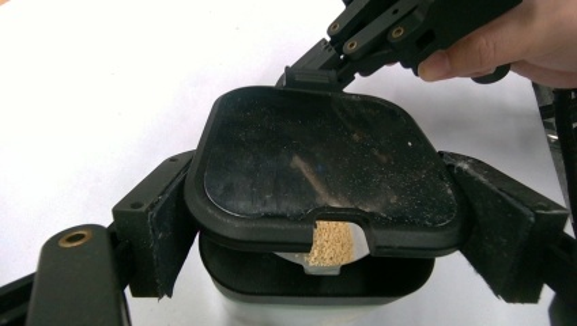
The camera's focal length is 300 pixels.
From the point at (282, 212), how far is the dark square lid @ (320, 163)? No need to be exact. Don't use digits.
twenty millimetres
Does the point at (489, 117) lie farther from the camera than the dark square lid @ (320, 163)? Yes or no?
yes
Which is closer to where the photo was taken from, the point at (227, 23) or the point at (475, 110)?
the point at (475, 110)
Camera-wise, the point at (45, 163) or the point at (282, 212), which is closer?
the point at (282, 212)
Along the viewing direction, how far away is the point at (202, 201)? No need to be exact. Don't use digits.
seventy-two millimetres
